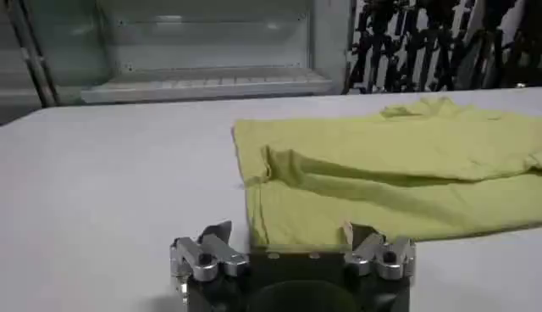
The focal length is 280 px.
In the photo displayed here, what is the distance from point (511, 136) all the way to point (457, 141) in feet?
0.290

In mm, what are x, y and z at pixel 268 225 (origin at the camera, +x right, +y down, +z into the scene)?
(-2, 54, 230)

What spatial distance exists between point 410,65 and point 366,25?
0.262 metres

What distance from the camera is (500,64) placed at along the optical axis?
126.7cm

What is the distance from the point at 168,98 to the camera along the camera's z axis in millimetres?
1008

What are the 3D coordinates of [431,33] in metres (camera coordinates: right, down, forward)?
(0.695, -0.548, 1.206)

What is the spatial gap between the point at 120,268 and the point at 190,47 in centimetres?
127.2

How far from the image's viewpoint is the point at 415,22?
1.142m

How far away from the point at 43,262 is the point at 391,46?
1203 millimetres

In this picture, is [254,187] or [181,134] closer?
[254,187]

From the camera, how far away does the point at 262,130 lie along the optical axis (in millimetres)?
429

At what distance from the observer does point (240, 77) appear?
1.140 metres

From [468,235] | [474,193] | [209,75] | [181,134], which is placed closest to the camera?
[468,235]

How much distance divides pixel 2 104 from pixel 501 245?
1.326m

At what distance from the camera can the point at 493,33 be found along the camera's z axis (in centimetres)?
122.2

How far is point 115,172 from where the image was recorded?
314 mm

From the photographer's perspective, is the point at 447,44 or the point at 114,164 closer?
the point at 114,164

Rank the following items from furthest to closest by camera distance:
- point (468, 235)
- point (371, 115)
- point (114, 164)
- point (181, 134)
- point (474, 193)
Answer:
point (371, 115)
point (181, 134)
point (114, 164)
point (474, 193)
point (468, 235)

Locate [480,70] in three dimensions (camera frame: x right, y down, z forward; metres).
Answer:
(0.947, -0.403, 1.257)

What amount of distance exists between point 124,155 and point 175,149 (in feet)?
0.209

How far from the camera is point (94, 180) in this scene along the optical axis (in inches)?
11.77

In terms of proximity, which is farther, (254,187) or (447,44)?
(447,44)

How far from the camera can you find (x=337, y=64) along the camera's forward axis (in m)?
1.008
